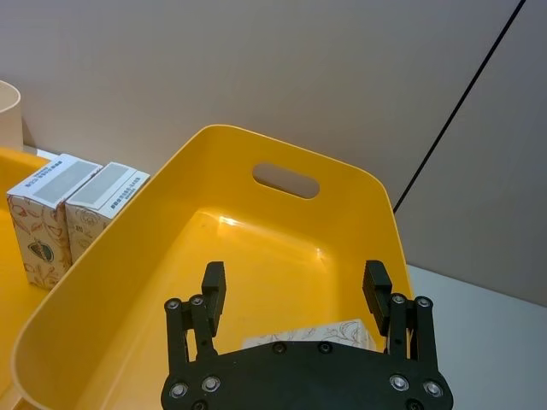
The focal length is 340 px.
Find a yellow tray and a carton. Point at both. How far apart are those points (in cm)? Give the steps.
Yellow tray: pixel (90, 350), depth ~ 21.6 cm
Carton: pixel (37, 200), depth ~ 22.5 cm
Gap across the image ~ 10.6 cm
Depth gap = 22.5 - 21.6 = 0.9 cm
Total distance = sqrt(gap across the image**2 + depth gap**2) = sqrt(10.6**2 + 0.9**2) = 10.6 cm
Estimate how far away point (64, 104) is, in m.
0.399
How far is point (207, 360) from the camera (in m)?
0.116
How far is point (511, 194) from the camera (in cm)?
37.6
